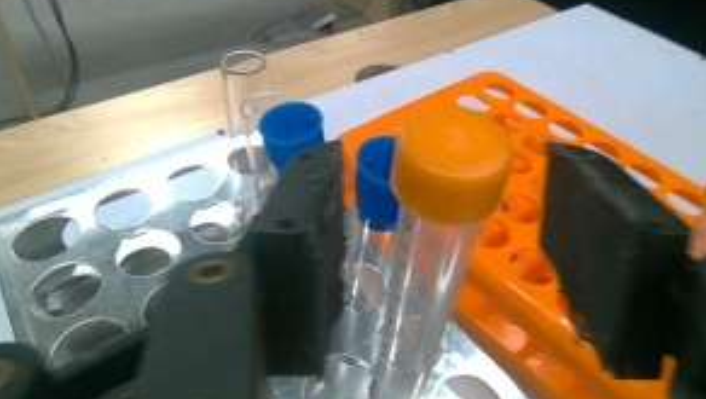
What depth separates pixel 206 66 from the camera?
1.646 m

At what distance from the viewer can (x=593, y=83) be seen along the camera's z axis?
395 mm

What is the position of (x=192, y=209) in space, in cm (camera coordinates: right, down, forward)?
(-5.3, 0.3, 18.0)

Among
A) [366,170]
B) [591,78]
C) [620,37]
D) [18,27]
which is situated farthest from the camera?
[18,27]

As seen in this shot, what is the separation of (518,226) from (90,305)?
0.156 m

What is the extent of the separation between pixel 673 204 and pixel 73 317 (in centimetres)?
24.2

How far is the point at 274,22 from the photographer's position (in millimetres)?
1854

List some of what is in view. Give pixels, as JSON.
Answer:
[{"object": "uncapped clear tube", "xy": [242, 97]}]

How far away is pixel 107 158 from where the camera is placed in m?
0.339

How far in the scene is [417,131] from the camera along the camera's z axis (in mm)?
90

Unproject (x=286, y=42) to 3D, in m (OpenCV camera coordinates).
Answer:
(-0.219, -0.526, 1.756)

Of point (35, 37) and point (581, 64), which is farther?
point (35, 37)

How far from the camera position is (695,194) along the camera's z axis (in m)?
0.232

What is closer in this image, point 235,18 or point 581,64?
point 581,64

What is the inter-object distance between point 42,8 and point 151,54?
0.422 meters

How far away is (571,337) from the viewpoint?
179mm

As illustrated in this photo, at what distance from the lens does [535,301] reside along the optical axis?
0.616 feet

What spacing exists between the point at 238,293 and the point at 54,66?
1579 millimetres
